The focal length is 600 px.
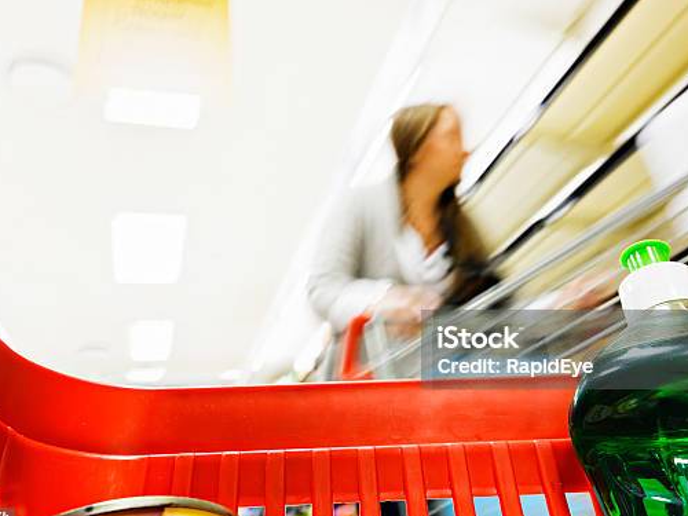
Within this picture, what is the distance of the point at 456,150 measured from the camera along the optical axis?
70.2 inches

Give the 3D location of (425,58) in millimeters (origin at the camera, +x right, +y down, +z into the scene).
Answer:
(306, -746, 2239)

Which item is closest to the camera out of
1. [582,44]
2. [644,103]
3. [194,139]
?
[644,103]

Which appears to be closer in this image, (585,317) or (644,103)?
(585,317)

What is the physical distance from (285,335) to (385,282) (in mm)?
3569

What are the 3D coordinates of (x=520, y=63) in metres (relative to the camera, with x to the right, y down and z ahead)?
(0.60, -0.65, 2.02)

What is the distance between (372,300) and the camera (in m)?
1.60

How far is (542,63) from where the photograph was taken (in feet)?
6.05

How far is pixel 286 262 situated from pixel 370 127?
175 cm

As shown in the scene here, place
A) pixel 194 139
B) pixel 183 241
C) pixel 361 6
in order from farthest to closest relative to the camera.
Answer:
pixel 183 241
pixel 194 139
pixel 361 6

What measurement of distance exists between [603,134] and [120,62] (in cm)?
164

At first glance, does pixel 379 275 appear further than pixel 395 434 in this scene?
Yes

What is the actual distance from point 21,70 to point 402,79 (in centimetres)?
174

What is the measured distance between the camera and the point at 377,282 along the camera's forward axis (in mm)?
1703

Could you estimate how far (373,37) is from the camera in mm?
2537

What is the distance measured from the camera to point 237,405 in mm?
747

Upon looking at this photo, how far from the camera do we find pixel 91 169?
3.36 metres

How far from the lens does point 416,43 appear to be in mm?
2299

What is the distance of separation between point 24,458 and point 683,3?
1261 millimetres

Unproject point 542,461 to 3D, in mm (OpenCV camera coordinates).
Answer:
(235, 241, 709)

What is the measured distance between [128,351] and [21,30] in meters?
4.00

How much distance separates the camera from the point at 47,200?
361 centimetres

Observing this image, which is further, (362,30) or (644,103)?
(362,30)
